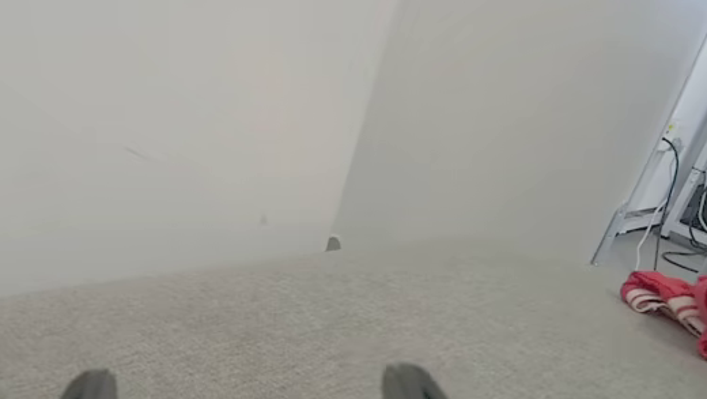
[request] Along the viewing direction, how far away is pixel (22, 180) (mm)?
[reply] Around 429 millimeters.
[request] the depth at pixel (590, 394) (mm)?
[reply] Around 327 millimeters.
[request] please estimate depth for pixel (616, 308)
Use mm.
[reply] Around 468 millimeters.
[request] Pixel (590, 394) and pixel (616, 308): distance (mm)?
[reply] Around 155 millimeters.
